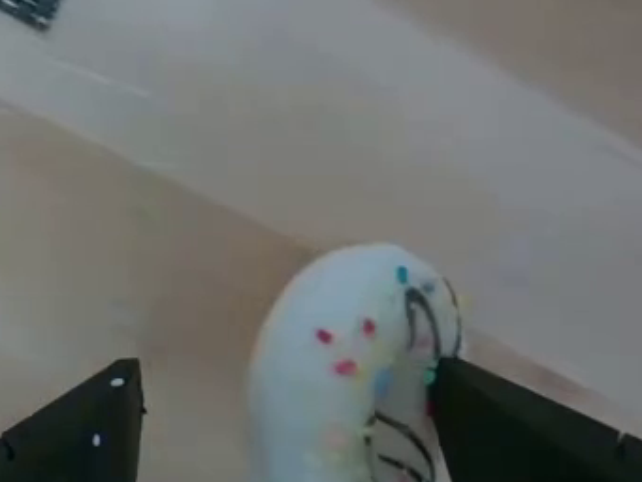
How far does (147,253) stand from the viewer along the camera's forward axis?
108 mm

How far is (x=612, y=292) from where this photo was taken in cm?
12.6

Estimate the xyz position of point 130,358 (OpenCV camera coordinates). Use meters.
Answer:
(-0.035, 0.022, 0.108)

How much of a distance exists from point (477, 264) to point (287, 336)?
38 mm

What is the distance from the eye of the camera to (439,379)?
0.348ft

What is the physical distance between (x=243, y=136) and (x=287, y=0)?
0.077ft

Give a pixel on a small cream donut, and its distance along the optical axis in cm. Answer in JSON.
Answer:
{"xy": [351, 396], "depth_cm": 10.7}

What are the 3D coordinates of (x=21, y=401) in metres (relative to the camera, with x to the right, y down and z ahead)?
(-0.056, 0.030, 0.108)

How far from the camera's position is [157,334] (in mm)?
110

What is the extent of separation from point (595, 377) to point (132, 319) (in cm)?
9.1

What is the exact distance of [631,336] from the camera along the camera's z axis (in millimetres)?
128

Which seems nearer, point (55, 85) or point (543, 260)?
point (55, 85)

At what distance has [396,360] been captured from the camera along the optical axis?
10.9 cm

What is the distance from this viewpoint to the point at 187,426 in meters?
0.114

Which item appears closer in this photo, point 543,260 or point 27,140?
point 27,140

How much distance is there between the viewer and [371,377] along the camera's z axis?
0.108 meters

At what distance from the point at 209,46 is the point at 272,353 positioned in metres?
0.055
